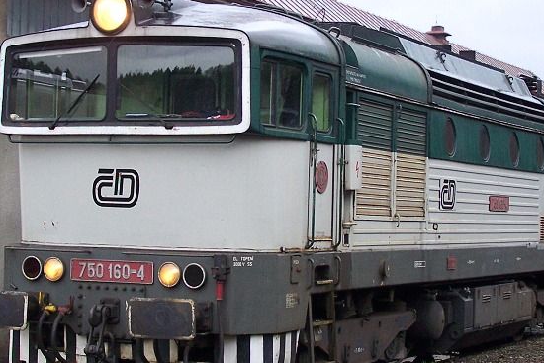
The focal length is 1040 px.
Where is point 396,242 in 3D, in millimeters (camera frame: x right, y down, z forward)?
(1205, 595, 10127)

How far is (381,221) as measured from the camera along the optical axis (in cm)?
984

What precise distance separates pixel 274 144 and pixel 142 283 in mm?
1492

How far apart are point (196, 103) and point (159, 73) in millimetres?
409

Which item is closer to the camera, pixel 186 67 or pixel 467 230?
pixel 186 67

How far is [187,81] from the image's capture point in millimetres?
8163

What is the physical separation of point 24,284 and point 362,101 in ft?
11.1

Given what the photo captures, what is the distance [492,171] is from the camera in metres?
12.2

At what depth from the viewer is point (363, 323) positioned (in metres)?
9.77

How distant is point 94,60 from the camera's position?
8494mm

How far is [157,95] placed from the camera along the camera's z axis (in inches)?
324

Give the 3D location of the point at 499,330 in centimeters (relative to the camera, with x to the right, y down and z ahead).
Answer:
(292, 191, 1333)

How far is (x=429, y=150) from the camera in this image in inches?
423

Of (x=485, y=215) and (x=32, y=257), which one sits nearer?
(x=32, y=257)

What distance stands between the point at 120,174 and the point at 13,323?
1.47 metres

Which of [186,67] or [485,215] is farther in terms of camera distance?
[485,215]

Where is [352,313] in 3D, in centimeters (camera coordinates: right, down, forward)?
(75, 123, 975)

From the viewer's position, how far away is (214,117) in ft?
26.4

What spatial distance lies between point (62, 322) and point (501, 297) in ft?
20.3

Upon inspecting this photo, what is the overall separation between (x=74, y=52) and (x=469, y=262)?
5186 millimetres

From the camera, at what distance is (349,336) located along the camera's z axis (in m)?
9.53
